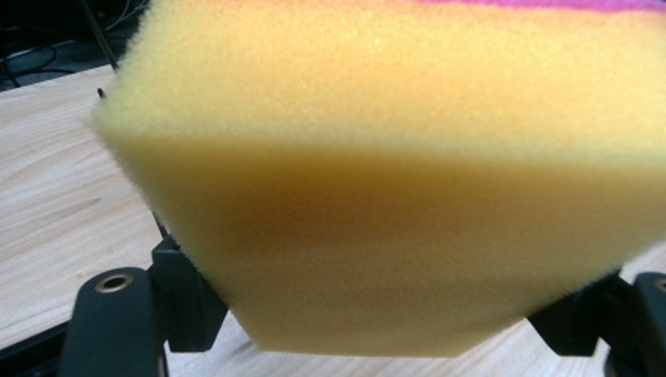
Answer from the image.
Weighing the spot at pixel (80, 30) against the spot at pixel (21, 222) for camera distance, the nearer is the spot at pixel (21, 222).
Weighing the spot at pixel (84, 159) against the spot at pixel (104, 233) for camera distance, the nearer is the spot at pixel (104, 233).
Weighing the spot at pixel (47, 65) against the spot at pixel (508, 332) for camera distance, the nearer is the spot at pixel (508, 332).
Along the camera's viewing axis, the spot at pixel (179, 319) is 76 mm out.
